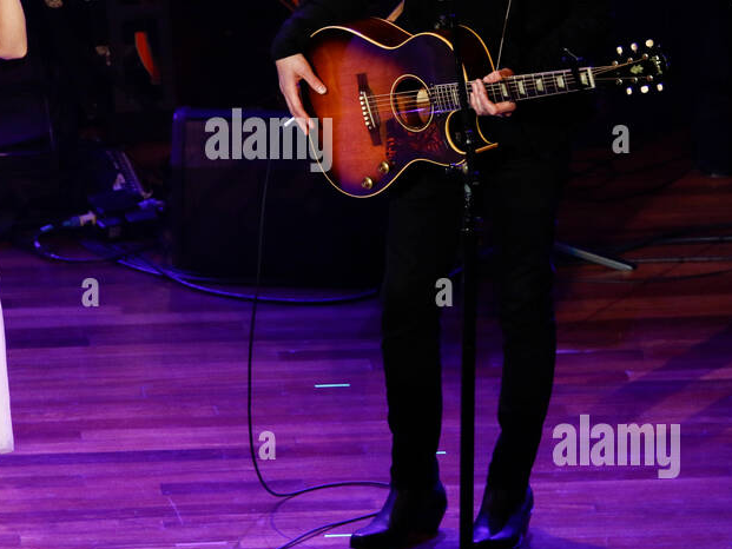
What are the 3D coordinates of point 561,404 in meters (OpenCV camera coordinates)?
(0.64, 0.42, 12.43)

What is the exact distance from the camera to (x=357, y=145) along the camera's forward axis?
1003cm

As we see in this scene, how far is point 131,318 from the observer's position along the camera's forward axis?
46.7ft

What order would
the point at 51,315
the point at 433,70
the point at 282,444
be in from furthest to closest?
the point at 51,315
the point at 282,444
the point at 433,70

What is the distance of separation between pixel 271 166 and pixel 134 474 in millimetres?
3618

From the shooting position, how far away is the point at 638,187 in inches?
687

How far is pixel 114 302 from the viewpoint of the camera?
14.6 metres

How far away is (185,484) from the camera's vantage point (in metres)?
11.2

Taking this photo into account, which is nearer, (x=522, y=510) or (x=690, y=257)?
(x=522, y=510)

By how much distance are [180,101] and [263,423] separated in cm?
607

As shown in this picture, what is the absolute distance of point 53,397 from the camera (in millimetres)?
12629

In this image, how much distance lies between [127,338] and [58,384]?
37.2 inches

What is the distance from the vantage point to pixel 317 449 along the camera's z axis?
11732 millimetres

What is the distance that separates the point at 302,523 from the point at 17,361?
2908 mm

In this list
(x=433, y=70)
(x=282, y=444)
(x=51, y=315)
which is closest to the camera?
(x=433, y=70)

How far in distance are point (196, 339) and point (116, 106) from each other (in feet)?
15.7

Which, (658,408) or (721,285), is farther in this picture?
(721,285)

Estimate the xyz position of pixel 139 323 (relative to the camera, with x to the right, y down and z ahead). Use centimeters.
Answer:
(-84, 18, 1413)

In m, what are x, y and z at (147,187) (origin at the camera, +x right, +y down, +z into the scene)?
(-0.99, -0.39, 17.30)

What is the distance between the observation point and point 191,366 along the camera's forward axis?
519 inches

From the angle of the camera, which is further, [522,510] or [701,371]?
[701,371]

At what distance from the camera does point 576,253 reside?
610 inches

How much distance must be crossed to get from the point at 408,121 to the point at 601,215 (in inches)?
272
